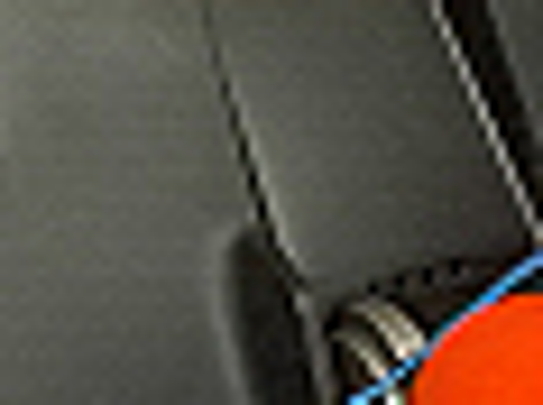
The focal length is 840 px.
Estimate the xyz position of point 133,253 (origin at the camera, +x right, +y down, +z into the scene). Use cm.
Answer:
(-6.9, 2.5, 42.4)

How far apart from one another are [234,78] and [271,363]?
192 millimetres

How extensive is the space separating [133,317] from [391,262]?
16.3 cm

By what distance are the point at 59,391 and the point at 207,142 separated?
14.7cm

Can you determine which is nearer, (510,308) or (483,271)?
(510,308)

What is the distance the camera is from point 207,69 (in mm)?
467

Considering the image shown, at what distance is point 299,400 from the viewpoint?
1.292 ft

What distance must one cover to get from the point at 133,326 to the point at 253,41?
20.9 cm

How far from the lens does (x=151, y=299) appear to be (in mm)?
418

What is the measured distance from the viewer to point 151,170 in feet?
1.445

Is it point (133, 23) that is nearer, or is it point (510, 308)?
point (510, 308)

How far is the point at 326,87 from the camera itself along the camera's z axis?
1.744 ft

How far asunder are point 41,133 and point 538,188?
0.301 meters

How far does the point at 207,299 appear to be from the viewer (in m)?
0.423

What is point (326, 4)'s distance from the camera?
0.557 m

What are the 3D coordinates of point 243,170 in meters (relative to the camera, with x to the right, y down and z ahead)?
(-0.014, -0.018, 0.452)

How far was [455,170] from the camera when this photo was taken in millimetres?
533

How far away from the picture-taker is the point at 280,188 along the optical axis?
496mm

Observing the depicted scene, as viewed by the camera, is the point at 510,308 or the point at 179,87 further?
the point at 179,87

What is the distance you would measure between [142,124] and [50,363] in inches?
5.19

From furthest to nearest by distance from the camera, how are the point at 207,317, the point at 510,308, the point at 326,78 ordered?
the point at 326,78
the point at 207,317
the point at 510,308

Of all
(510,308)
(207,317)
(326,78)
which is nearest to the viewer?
(510,308)

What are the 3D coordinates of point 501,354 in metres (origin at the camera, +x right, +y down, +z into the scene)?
(0.051, 0.034, 0.184)
